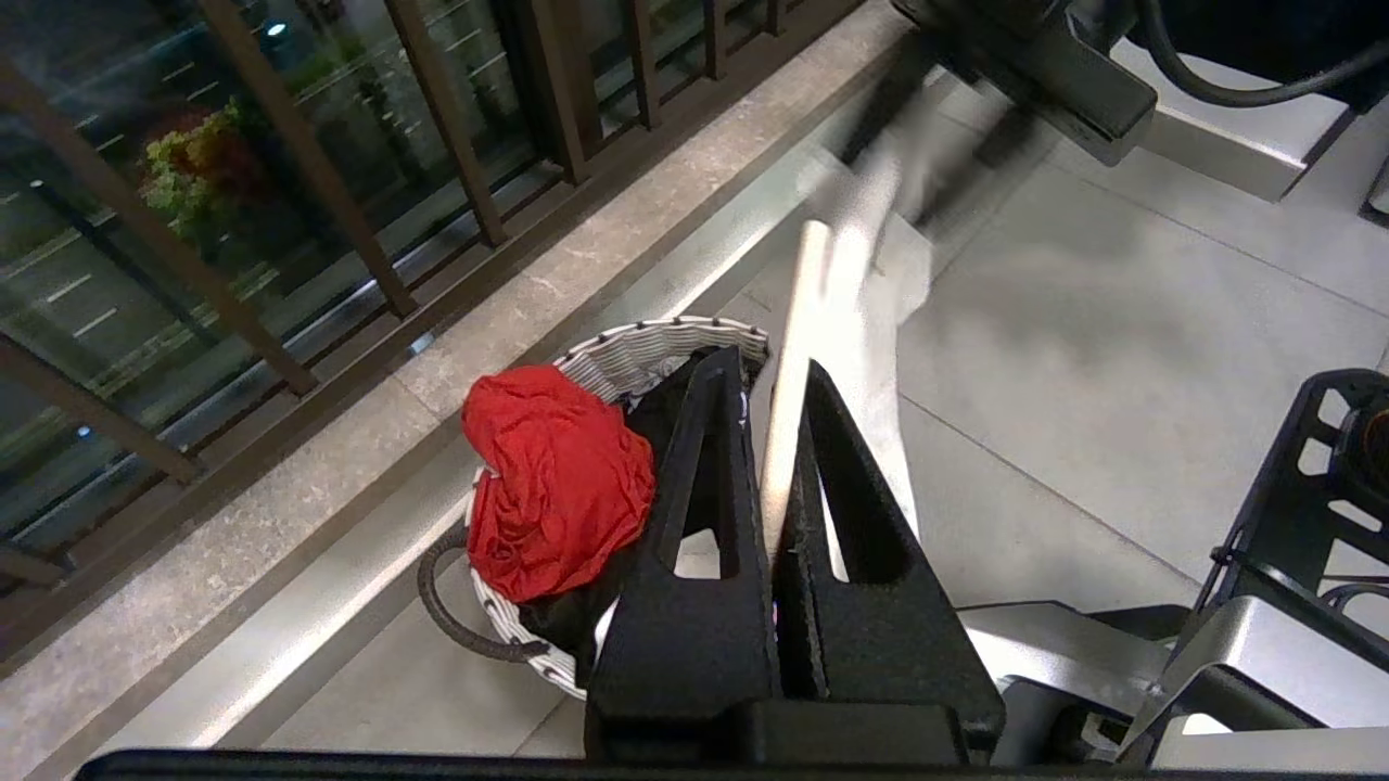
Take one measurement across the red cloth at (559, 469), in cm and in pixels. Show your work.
Real size ≈ 20.8 cm
Opposite edges: (555, 368), (564, 590)
Size in the image = √((564 − 555)² + (590 − 368)²) = 222 px
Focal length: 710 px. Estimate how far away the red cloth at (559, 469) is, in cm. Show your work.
Depth = focal length × real size ÷ size in the image = 710 × 20.8 ÷ 222 = 66.5 cm
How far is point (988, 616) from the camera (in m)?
0.672
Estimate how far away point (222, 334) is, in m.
0.646
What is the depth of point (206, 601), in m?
0.658
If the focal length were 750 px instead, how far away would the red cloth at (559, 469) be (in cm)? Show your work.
Depth = focal length × real size ÷ size in the image = 750 × 20.8 ÷ 222 = 70.3 cm
